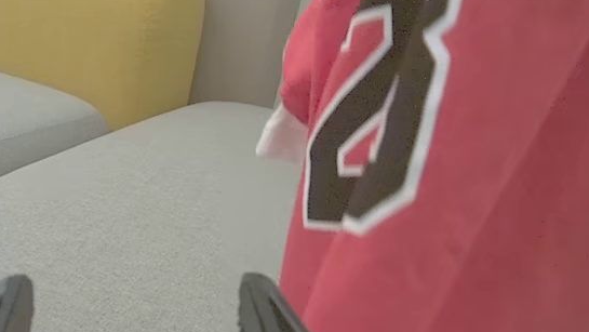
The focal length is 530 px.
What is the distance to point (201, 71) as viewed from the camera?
1.34m

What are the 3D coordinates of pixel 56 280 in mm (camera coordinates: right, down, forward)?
(-191, 92, 398)

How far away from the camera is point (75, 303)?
383 millimetres

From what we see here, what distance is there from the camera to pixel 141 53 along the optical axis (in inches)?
44.24

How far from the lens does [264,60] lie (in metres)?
1.31

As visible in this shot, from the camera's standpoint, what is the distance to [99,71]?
3.710 ft

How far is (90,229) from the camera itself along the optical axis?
19.28 inches

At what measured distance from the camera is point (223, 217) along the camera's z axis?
1.987ft

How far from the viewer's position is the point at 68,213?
0.51 meters

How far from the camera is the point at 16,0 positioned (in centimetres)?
114.3
